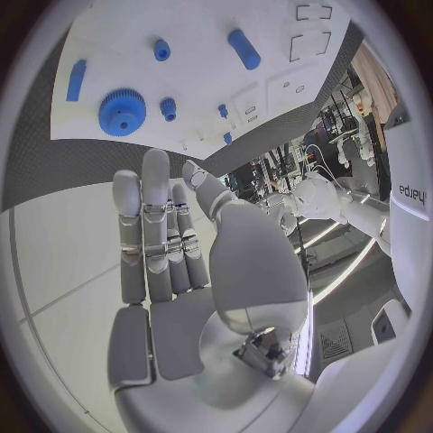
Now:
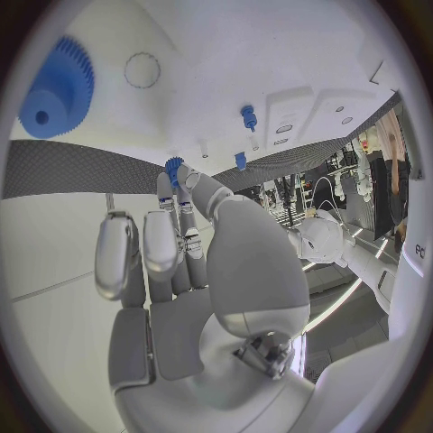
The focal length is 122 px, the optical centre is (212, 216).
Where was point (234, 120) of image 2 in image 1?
[215, 114]
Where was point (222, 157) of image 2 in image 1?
[213, 137]
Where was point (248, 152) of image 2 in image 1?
[231, 131]
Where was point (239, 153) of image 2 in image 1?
[226, 133]
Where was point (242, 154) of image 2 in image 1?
[228, 134]
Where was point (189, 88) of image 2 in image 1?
[188, 106]
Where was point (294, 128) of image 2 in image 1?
[258, 107]
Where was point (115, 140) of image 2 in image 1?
[148, 137]
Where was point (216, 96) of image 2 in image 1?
[202, 106]
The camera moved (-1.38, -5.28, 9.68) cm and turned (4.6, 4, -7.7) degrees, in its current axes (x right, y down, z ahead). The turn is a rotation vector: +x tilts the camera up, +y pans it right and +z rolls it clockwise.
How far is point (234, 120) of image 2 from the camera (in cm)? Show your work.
In image 1: (215, 114)
Lens distortion: too large to triangulate
Estimated depth: about 12.5 cm
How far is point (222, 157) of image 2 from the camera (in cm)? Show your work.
In image 1: (213, 137)
Lens distortion: too large to triangulate
Estimated depth: about 21.8 cm
